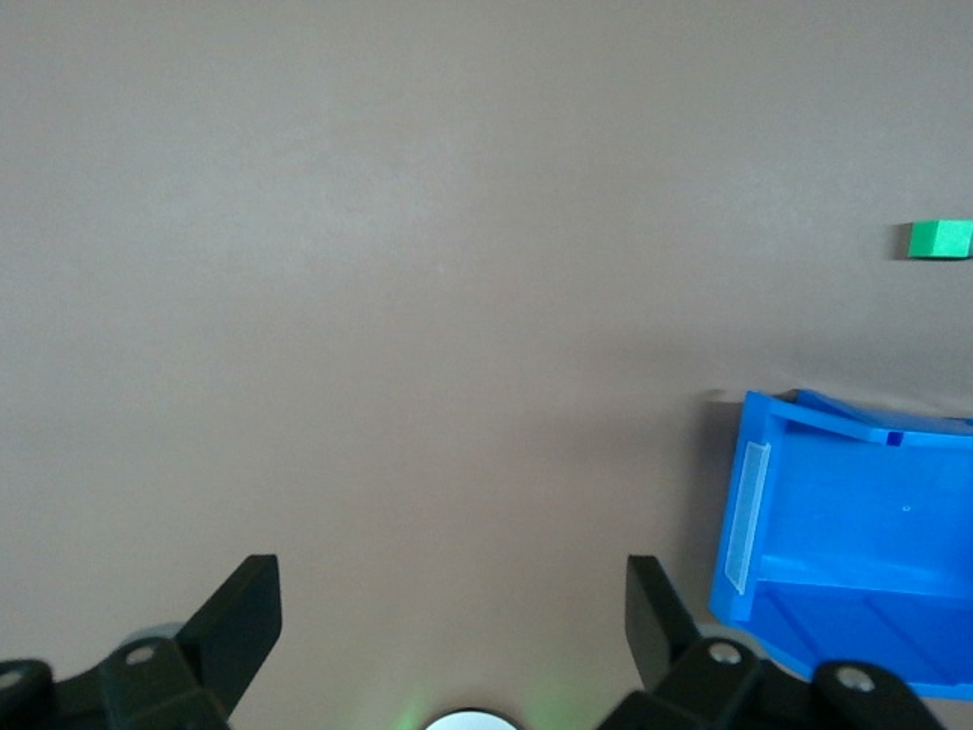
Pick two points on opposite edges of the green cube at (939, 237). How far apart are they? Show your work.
True size ≈ 3.7 cm
Edges: (939, 219), (939, 259)
Size in pixels = 259 − 219 = 40 px
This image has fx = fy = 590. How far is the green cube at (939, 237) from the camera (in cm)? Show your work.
Depth = focal length × true size ÷ size in pixels = 590 × 3.7 ÷ 40 = 54.6 cm
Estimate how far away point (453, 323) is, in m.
0.61
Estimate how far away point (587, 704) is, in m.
0.70
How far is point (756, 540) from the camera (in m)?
0.57
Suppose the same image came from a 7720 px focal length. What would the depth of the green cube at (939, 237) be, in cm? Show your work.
Depth = focal length × true size ÷ size in pixels = 7720 × 3.7 ÷ 40 = 714.1 cm
